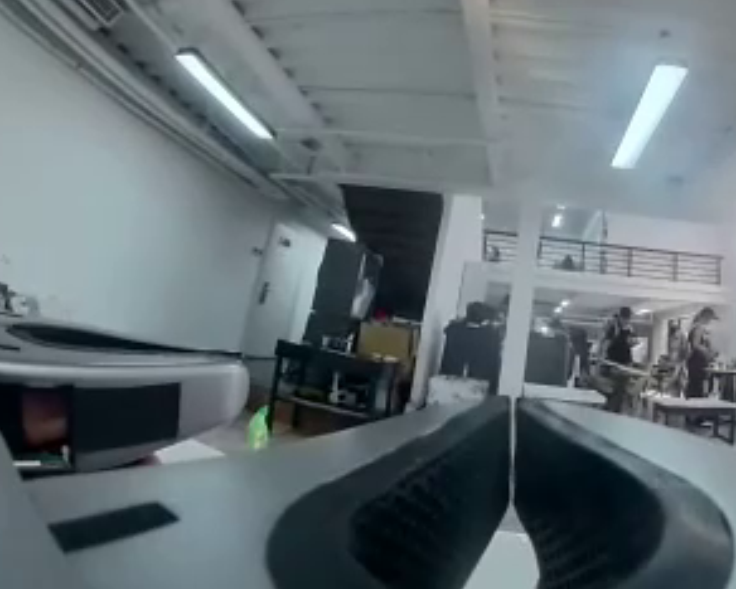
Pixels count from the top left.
[request] What's the difference between how far pixel (523, 81) is and how far pixel (644, 104) is from the camera? Reply in plain English.
[reply] 0.58m behind.
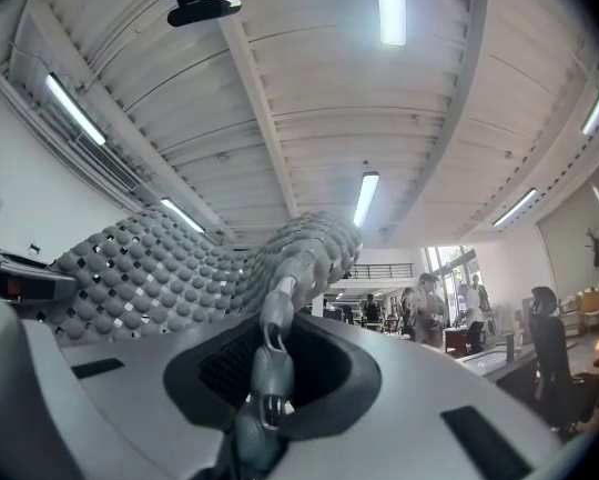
[request] What's the difference between how far pixel (351, 209) is and how far pixel (225, 189) is from the camera? Reply in plain English.
[reply] 0.38m behind.
